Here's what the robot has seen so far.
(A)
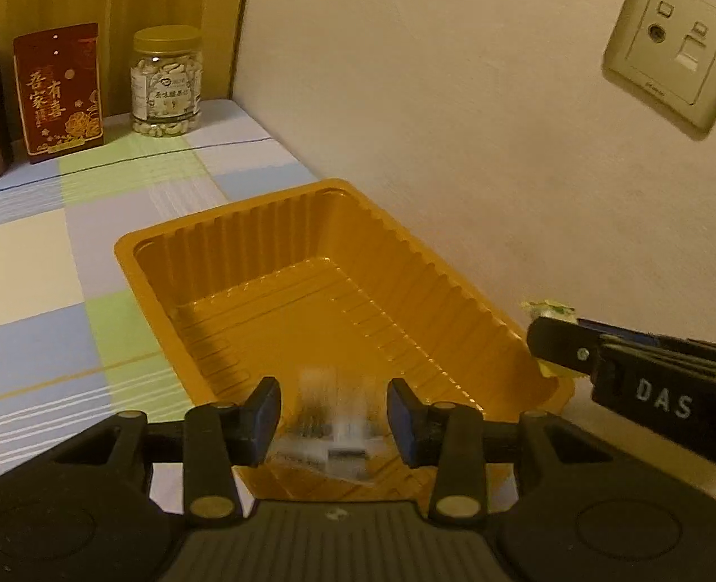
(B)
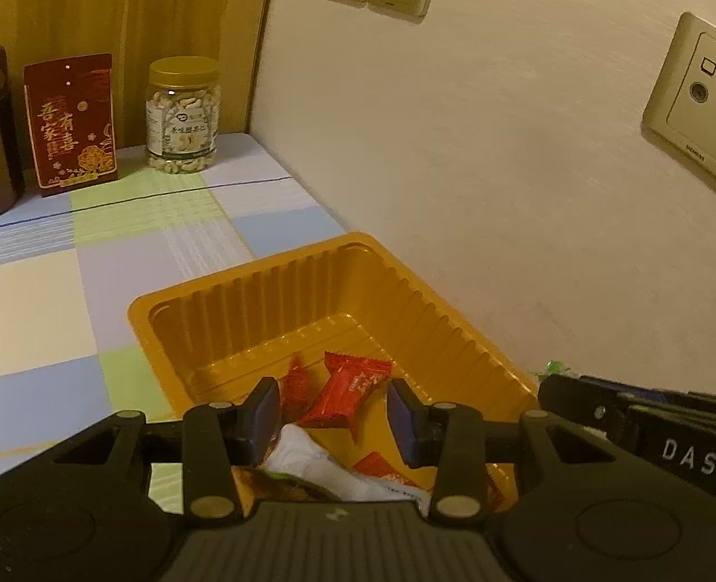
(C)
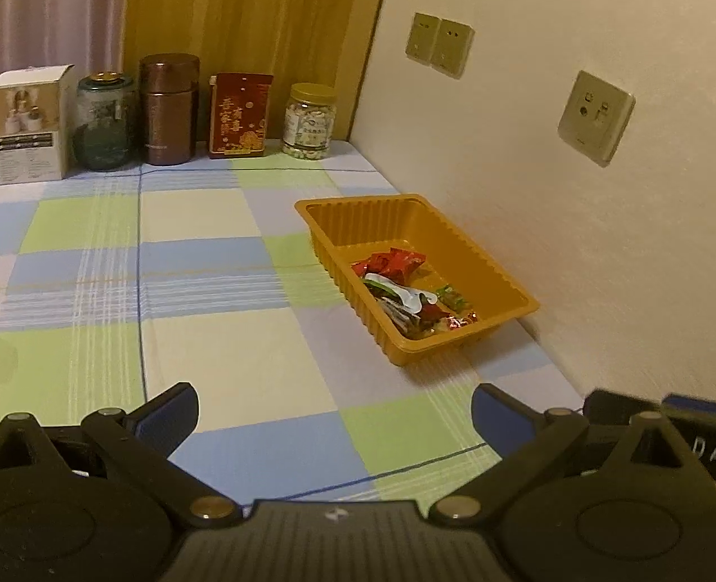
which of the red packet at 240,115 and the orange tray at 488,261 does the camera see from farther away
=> The red packet is more distant.
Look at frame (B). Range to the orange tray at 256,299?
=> I'd estimate 313 millimetres.
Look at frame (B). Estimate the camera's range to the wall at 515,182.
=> It's 301 millimetres away.
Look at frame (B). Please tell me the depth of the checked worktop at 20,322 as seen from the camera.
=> The checked worktop at 20,322 sits about 280 millimetres away.
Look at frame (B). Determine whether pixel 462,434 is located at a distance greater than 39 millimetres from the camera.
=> yes
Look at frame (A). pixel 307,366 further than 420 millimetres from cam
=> no
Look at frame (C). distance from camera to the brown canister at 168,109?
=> Estimated at 628 millimetres.
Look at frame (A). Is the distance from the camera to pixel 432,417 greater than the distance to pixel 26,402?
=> no
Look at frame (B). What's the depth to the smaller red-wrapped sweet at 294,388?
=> 306 millimetres.
